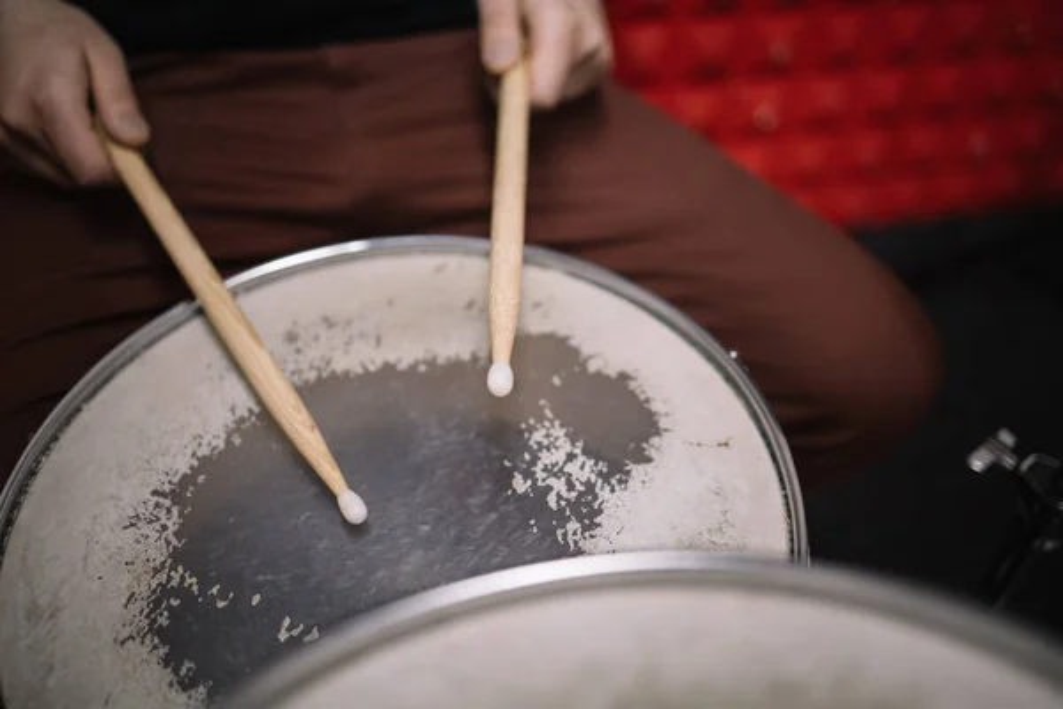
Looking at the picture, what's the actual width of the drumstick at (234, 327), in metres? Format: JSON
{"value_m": 0.015}
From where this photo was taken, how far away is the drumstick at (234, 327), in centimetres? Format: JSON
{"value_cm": 48.0}
